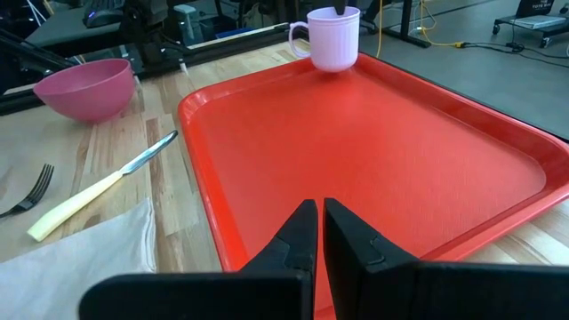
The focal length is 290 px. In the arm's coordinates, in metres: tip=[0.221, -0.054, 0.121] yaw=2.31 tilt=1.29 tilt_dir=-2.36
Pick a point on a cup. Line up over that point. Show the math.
Cup: at (334, 37)
Going straight down, the gripper lands: below the image
Offset right in the image ≈ 0.056 m
Offset up in the image ≈ 0.412 m
Image right, in the arm's axes = (cos(yaw), sin(yaw)) = (cos(2.31), sin(2.31)) = (-0.674, 0.739)
Image up, in the arm's axes = (-sin(yaw), cos(yaw)) = (-0.739, -0.674)
Move = offset right × image right + offset up × image up = 0.056 × (-0.674, 0.739) + 0.412 × (-0.739, -0.674) = (-0.342, -0.236) m
Target = tip + move = (0.221, -0.054) + (-0.342, -0.236) = (-0.121, -0.290) m
Distance to move = √((-0.342)² + (-0.236)²) = 0.416 m
Lined up before moving (within 0.02 m)? 0.416 ≥ 0.02, so no
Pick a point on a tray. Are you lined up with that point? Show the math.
Tray: at (373, 142)
Going straight down, the gripper lands: below the image
Offset right in the image ≈ 0.077 m
Offset up in the image ≈ 0.228 m
Image right, in the arm's axes = (cos(yaw), sin(yaw)) = (cos(2.31), sin(2.31)) = (-0.674, 0.739)
Image up, in the arm's axes = (-sin(yaw), cos(yaw)) = (-0.739, -0.674)
Move = offset right × image right + offset up × image up = 0.077 × (-0.674, 0.739) + 0.228 × (-0.739, -0.674) = (-0.220, -0.097) m
Target = tip + move = (0.221, -0.054) + (-0.220, -0.097) = (0.001, -0.151) m
Distance to move = √((-0.220)² + (-0.097)²) = 0.240 m
Lined up (within 0.02 m)? 0.240 ≥ 0.02, so no
